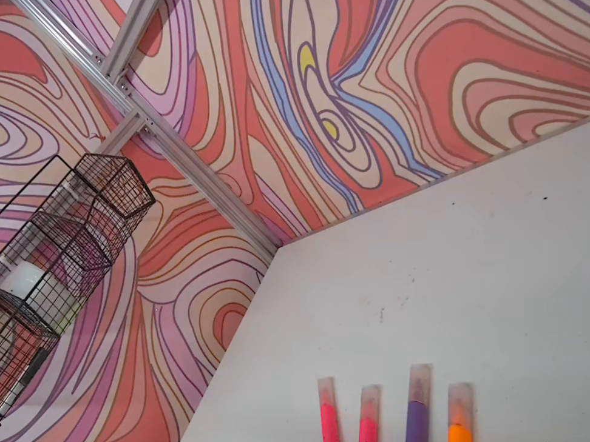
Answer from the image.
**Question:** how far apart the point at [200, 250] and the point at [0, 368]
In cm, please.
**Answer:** 40.7 cm

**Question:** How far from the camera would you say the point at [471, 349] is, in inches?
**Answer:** 15.7 in

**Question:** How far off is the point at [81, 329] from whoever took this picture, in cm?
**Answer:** 59.4 cm

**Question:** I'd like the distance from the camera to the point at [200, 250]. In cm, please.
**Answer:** 79.1 cm

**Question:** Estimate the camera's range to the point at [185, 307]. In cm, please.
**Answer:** 73.4 cm

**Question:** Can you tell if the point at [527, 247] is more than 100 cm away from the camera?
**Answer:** no

